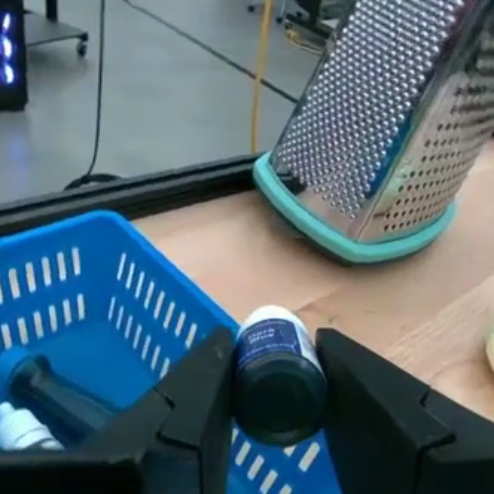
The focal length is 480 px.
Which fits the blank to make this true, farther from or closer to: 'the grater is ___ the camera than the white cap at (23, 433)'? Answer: Farther from.
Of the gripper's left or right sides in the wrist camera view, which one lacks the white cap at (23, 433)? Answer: Right.
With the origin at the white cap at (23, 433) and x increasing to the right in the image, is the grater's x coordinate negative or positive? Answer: Positive.
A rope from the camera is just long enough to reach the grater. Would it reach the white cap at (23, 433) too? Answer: Yes.
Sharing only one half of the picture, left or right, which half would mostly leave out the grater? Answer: Left.
